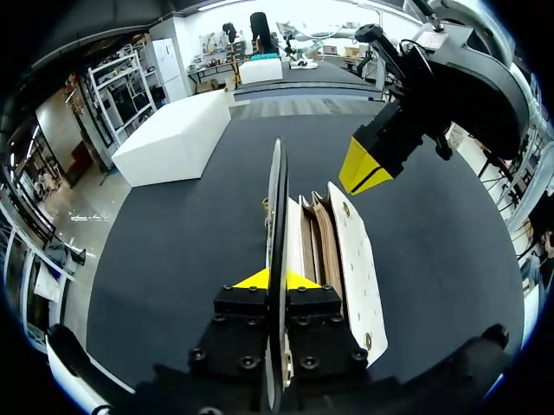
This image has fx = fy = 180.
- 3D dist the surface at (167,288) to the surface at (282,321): 0.312 m
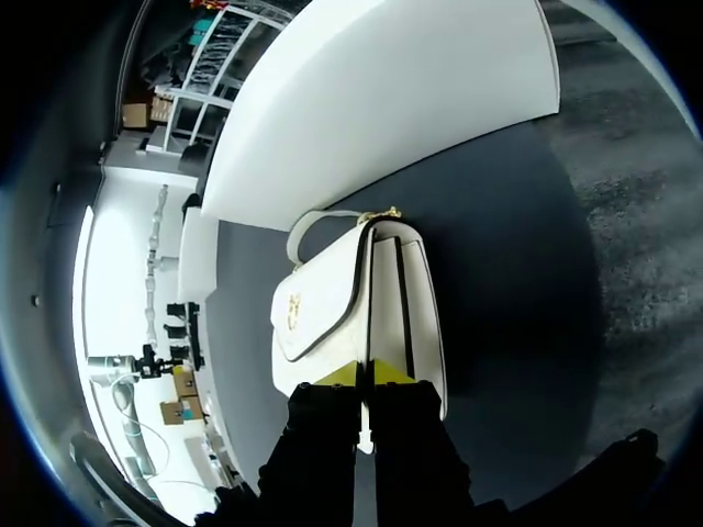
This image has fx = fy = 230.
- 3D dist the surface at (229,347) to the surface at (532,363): 0.718 m
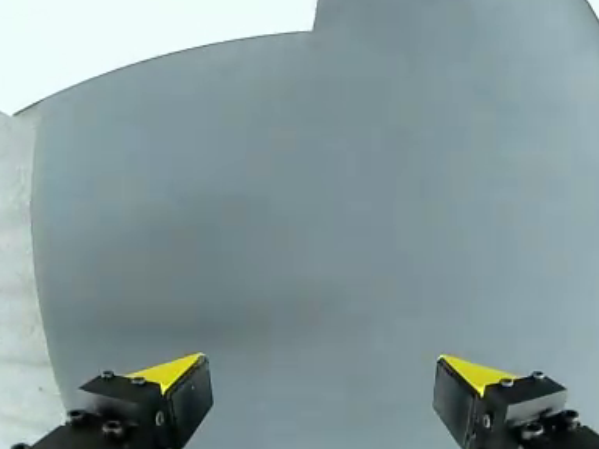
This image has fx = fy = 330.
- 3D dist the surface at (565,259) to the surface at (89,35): 0.522 m
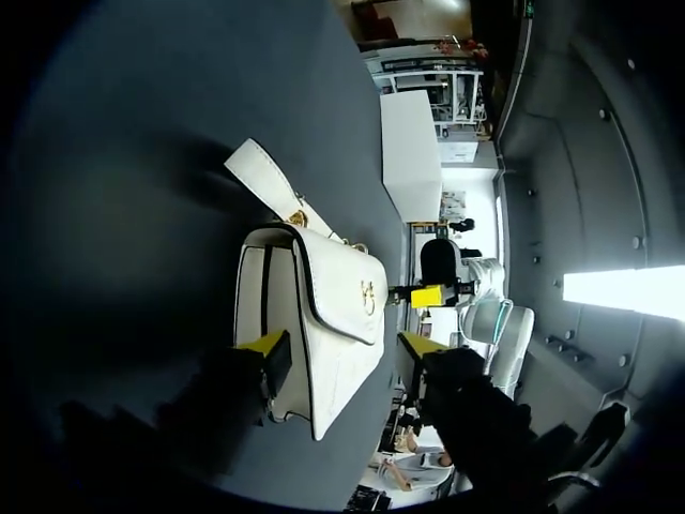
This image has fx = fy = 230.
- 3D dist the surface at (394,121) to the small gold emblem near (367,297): 0.552 m
